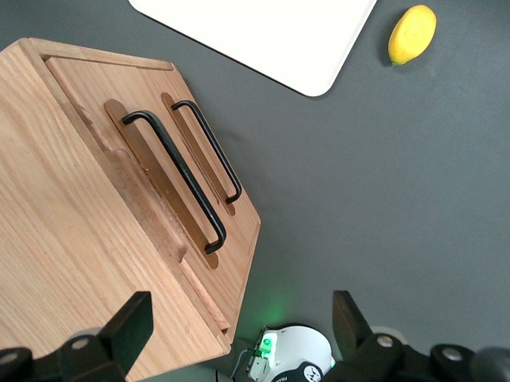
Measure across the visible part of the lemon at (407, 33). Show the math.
Physical span ≈ 5.7 cm
Edges: (396, 24), (426, 47)
Span in pixels = √((426 - 396)² + (47 - 24)²) = 38 px
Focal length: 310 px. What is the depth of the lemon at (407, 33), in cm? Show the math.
Distance = focal length · physical span / span in pixels = 310 · 5.7 / 38 = 46.5 cm
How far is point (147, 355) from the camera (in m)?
0.33
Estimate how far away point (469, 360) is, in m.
0.09
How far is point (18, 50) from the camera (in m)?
0.23
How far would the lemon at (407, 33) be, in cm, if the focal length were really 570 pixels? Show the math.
Distance = focal length · physical span / span in pixels = 570 · 5.7 / 38 = 85.5 cm
